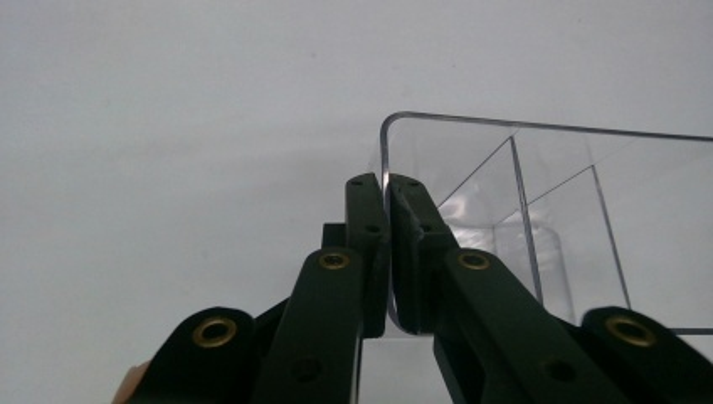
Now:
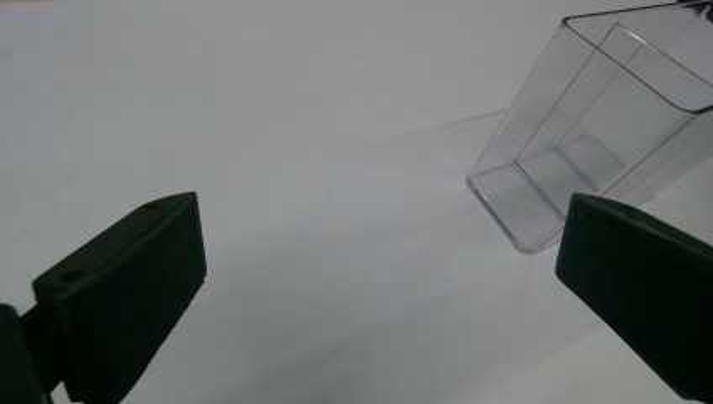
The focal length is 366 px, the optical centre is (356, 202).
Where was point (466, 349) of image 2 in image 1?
out of view
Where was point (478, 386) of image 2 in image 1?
out of view
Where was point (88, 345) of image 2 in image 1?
on the gripper
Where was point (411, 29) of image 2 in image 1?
[403, 18]
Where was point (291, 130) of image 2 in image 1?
[193, 160]
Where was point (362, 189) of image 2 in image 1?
[245, 254]
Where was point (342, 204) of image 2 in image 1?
[215, 270]
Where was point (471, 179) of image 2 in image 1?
hidden
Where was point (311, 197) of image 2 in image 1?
[184, 256]
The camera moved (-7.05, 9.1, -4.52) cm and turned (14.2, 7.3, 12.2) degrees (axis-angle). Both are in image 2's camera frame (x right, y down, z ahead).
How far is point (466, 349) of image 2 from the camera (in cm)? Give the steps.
Match in image 1: out of view, so can't triangulate
Estimated depth ≈ 16.5 cm
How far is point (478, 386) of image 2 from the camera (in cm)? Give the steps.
Match in image 1: out of view, so can't triangulate
Estimated depth ≈ 15.6 cm
